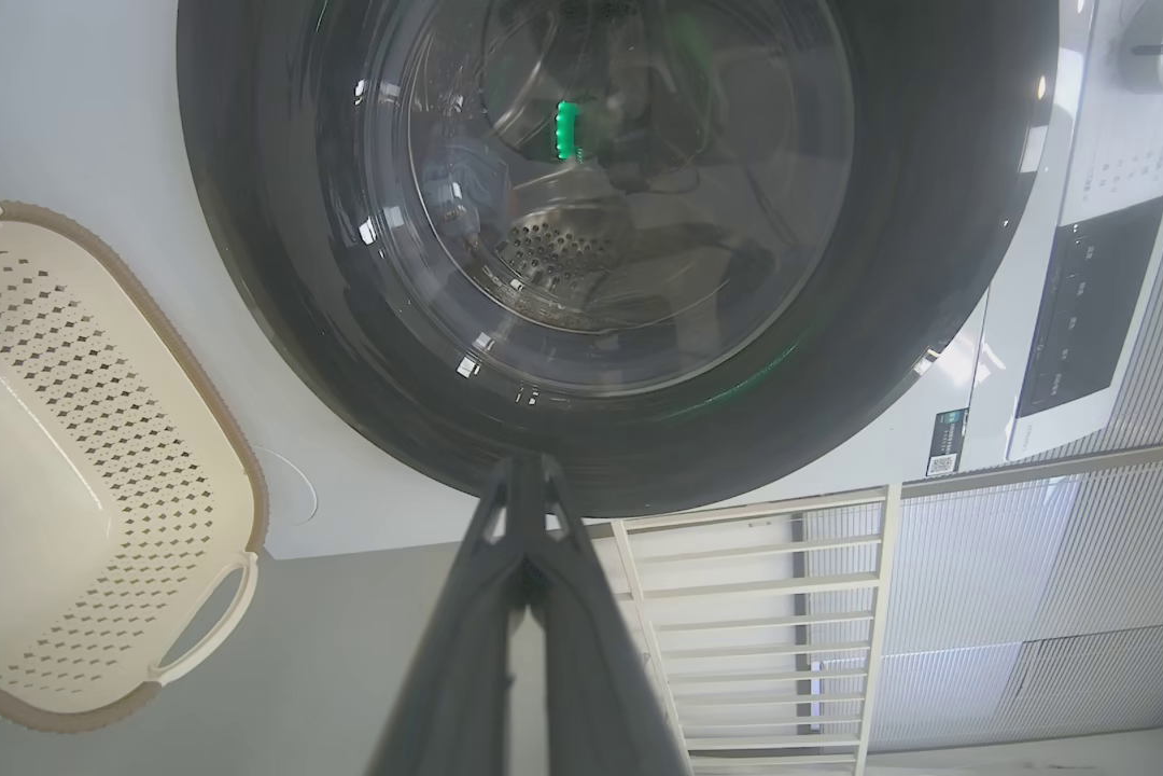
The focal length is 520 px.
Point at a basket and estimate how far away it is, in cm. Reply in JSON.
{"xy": [59, 518], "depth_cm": 39.0}
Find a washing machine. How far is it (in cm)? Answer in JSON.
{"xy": [667, 240], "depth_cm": 33.7}
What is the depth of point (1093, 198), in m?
0.30
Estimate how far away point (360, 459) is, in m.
0.46
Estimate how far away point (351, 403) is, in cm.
36.3
